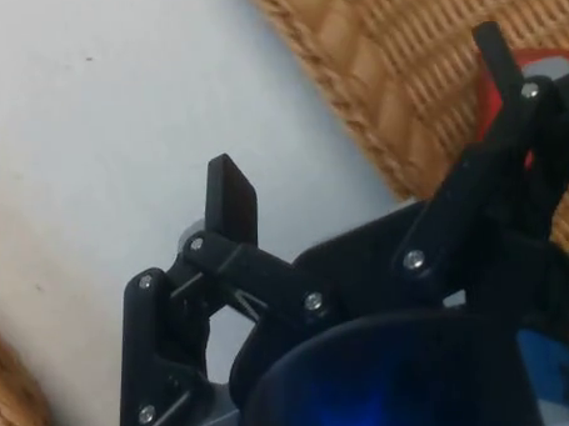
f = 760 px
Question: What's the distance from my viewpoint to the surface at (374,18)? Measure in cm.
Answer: 37.8

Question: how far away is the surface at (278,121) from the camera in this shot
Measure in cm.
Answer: 41.2

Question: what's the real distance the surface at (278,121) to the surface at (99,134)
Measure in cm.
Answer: 10.0

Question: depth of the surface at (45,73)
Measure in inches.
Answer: 16.2

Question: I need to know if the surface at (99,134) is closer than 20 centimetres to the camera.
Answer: No.

